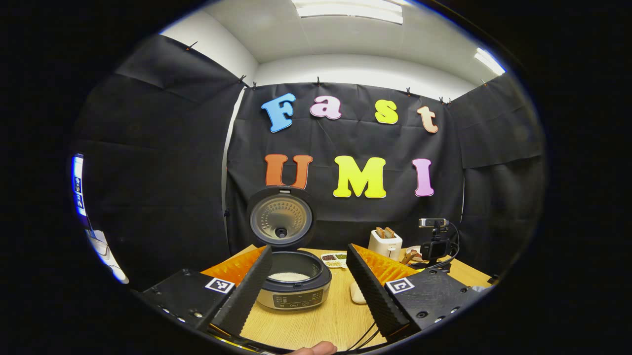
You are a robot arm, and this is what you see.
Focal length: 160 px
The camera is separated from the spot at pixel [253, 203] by 17.0 inches.
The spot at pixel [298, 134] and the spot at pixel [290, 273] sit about 35.6 inches from each other.
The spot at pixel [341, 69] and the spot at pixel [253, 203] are 60.2 inches apart.
